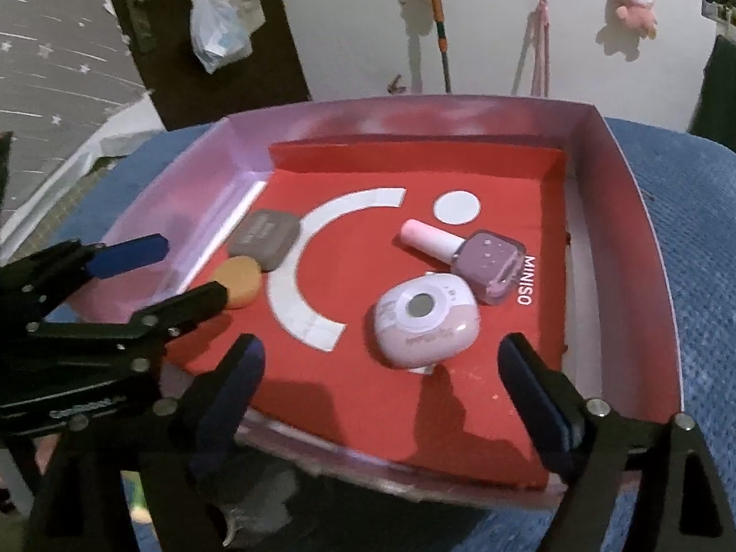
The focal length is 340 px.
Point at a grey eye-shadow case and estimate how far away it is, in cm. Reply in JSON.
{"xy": [266, 235], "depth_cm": 23.2}
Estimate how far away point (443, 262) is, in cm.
20.9
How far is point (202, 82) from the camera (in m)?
0.916
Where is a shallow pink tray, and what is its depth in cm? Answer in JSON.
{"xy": [625, 205], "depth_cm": 13.8}
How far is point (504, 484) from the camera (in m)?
0.113
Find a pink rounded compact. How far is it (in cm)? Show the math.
Pixel: (425, 325)
Endpoints: (377, 344), (475, 296)
Size in pixels = √((475 - 377)² + (344 - 296)²) = 109 px
Actual size ≈ 5.2 cm
Depth = focal length · actual size / size in pixels = 340 · 5.2 / 109 = 16.2 cm
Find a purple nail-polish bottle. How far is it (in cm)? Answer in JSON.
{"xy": [482, 263], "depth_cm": 17.7}
